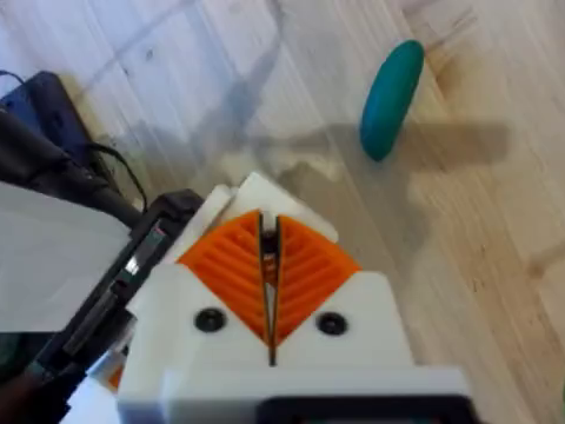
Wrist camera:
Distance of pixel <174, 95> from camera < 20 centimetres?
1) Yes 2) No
2

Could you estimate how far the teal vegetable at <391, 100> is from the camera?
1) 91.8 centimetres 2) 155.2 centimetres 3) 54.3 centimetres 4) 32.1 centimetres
4

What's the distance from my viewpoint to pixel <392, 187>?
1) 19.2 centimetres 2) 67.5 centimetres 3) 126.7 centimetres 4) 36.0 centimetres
4

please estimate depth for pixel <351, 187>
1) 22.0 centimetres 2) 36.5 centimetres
2

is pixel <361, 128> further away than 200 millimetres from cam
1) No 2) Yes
2

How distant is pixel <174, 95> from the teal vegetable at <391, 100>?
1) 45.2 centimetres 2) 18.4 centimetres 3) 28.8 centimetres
2

